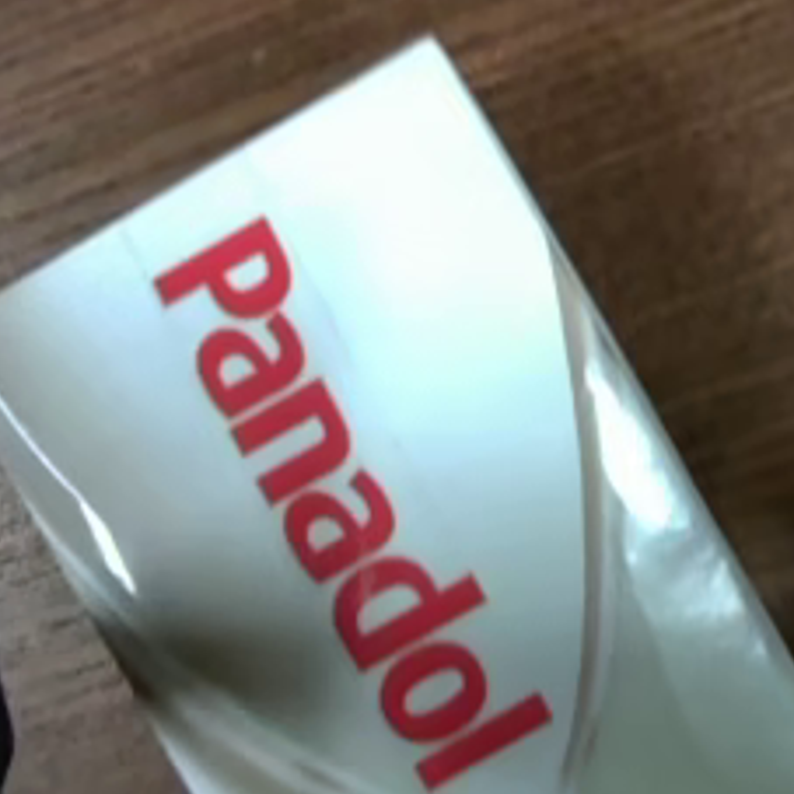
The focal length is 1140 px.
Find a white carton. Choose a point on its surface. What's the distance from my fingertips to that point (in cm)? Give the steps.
Where the fingertips would meet: at (567, 689), depth ≈ 9.5 cm
White carton: at (306, 393), depth ≈ 8.6 cm
Forward = object depth - fingertip depth = 8.6 - 9.5 = -0.9 cm
Right of the fingertips ≈ -2.0 cm
Down from the fingertips ≈ -2.6 cm
Distance = √(forward² + right² + down²) = √((-0.9)² + (-2.0)² + (-2.6)²) = 3.4 cm
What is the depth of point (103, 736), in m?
0.12
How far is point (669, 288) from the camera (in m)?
0.12
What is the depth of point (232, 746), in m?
0.09
